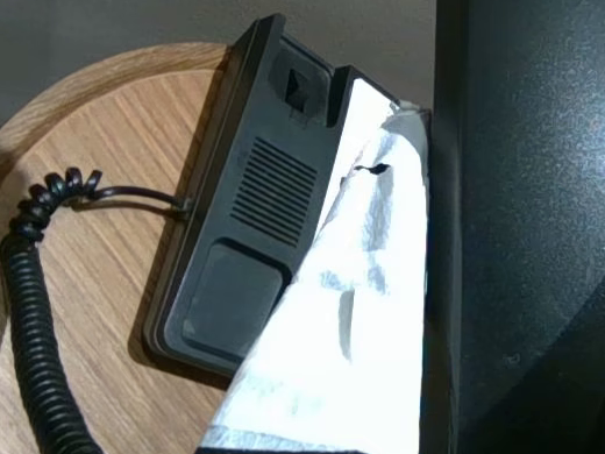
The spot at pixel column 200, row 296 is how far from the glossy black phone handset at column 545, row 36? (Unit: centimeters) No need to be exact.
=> 33 centimeters
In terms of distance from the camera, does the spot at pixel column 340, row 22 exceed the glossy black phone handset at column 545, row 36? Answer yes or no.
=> yes
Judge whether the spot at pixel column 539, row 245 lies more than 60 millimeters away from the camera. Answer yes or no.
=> yes
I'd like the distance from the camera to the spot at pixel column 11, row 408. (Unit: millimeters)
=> 374 millimeters
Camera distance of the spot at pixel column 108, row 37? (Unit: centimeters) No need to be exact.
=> 66 centimeters
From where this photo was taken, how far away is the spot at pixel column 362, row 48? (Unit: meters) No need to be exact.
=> 0.67 meters
